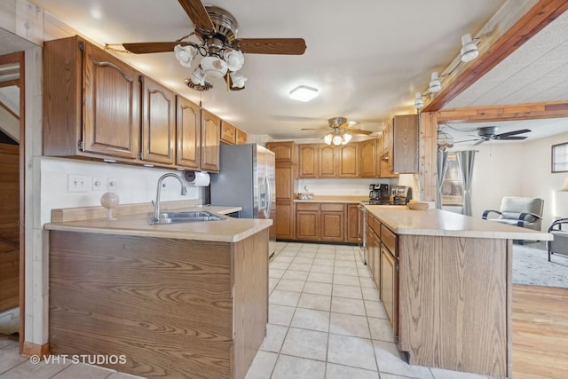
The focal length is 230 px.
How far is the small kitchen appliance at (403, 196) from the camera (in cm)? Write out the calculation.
Endpoints: (392, 194), (412, 194)
True size: about 30.8 cm
Size in pixels = 412 - 392 = 20 px
Distance = focal length * true size / size in pixels = 230 * 30.8 / 20 = 354.2 cm
